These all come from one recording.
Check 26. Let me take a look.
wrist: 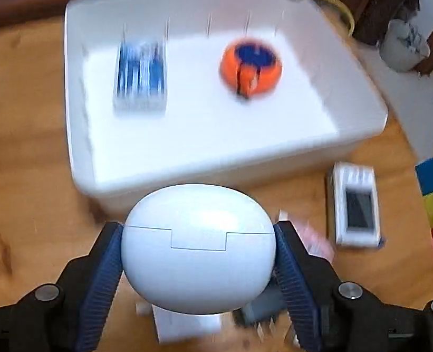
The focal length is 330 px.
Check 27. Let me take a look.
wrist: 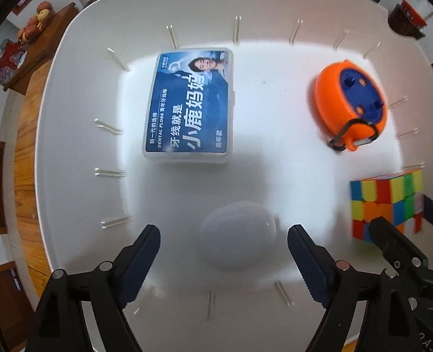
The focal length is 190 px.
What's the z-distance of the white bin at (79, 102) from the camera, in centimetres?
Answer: 9.1cm
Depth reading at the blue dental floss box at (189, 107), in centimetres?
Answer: 11.0cm
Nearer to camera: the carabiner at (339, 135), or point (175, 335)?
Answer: point (175, 335)
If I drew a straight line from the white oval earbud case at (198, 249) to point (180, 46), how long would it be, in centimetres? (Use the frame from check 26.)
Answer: 36.8cm
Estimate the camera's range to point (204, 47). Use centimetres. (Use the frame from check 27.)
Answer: 14.4cm
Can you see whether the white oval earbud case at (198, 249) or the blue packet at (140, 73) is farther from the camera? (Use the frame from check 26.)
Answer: the blue packet
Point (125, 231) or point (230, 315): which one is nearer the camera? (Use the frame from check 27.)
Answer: point (230, 315)
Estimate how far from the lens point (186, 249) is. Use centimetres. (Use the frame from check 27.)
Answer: 13.7cm
